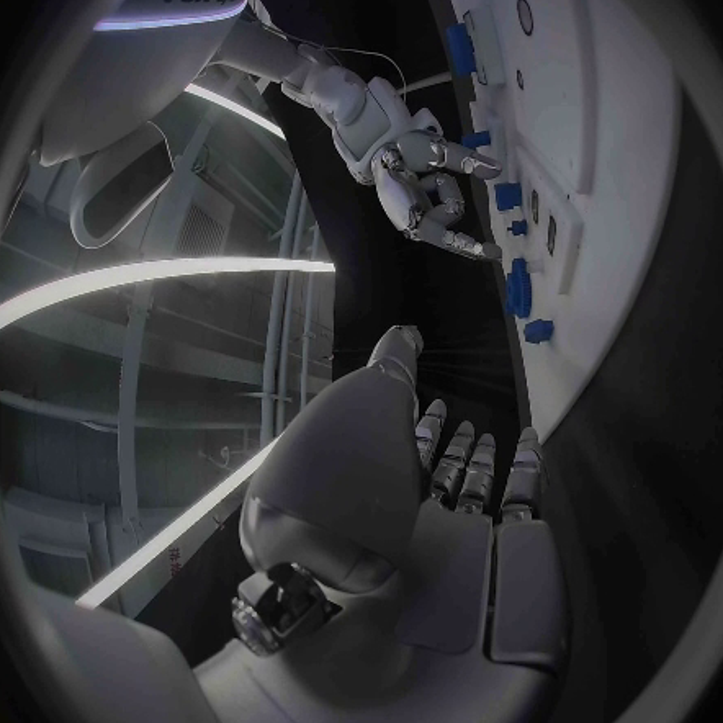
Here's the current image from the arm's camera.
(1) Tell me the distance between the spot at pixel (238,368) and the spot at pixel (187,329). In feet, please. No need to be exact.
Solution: 2 ft
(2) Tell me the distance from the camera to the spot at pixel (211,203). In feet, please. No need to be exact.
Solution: 6 ft
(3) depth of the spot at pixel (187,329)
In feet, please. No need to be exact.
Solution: 6 ft
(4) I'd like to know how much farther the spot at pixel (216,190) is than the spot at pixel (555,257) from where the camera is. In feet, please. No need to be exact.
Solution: 6 ft
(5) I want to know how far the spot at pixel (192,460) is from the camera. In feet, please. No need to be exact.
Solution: 6 ft
